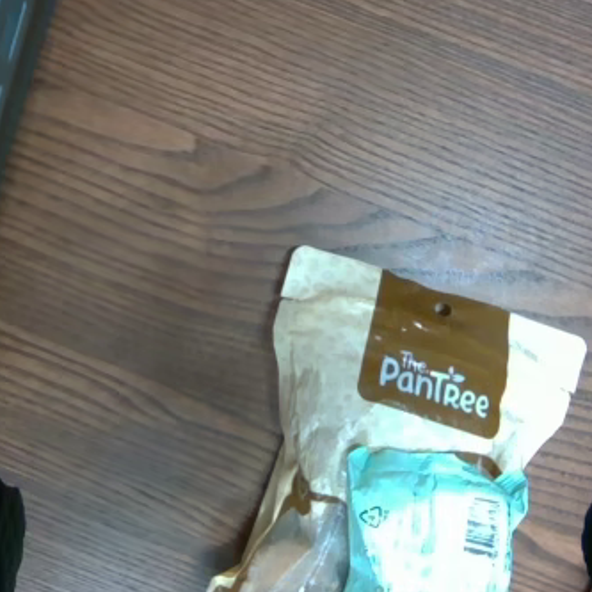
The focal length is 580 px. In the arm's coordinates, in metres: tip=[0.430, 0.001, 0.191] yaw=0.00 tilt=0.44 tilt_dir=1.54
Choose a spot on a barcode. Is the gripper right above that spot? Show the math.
Barcode: at (480, 534)
Going straight down, the gripper lands at: (284, 374)
Gap right in the picture ≈ 0.081 m
Gap up in the picture ≈ -0.062 m
Picture right, in the arm's axes = (cos(yaw), sin(yaw)) = (cos(0.00), sin(0.00)) = (1.000, 0.000)
Picture up, in the arm's axes = (-sin(yaw), cos(yaw)) = (0.000, 1.000)
Move = gap right × picture right + gap up × picture up = 0.081 × (1.000, 0.000) + (-0.062) × (0.000, 1.000) = (0.081, -0.062) m
Goal = tip + move = (0.430, 0.001) + (0.081, -0.062) = (0.511, -0.061) m
Distance to move = √(0.081² + (-0.062)²) = 0.102 m
Lined up (within 0.02 m)? 0.102 ≥ 0.02, so no
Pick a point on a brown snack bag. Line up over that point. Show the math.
Brown snack bag: at (418, 372)
Going straight down, the gripper lands at: (284, 374)
Gap right in the picture ≈ 0.060 m
Gap up in the picture ≈ 0.002 m
Picture right, in the arm's axes = (cos(yaw), sin(yaw)) = (cos(0.00), sin(0.00)) = (1.000, 0.000)
Picture up, in the arm's axes = (-sin(yaw), cos(yaw)) = (0.000, 1.000)
Move = gap right × picture right + gap up × picture up = 0.060 × (1.000, 0.000) + 0.002 × (0.000, 1.000) = (0.060, 0.002) m
Goal = tip + move = (0.430, 0.001) + (0.060, 0.002) = (0.490, 0.003) m
Distance to move = √(0.060² + 0.002²) = 0.060 m
Lined up to begin with (within 0.02 m)? 0.060 ≥ 0.02, so no
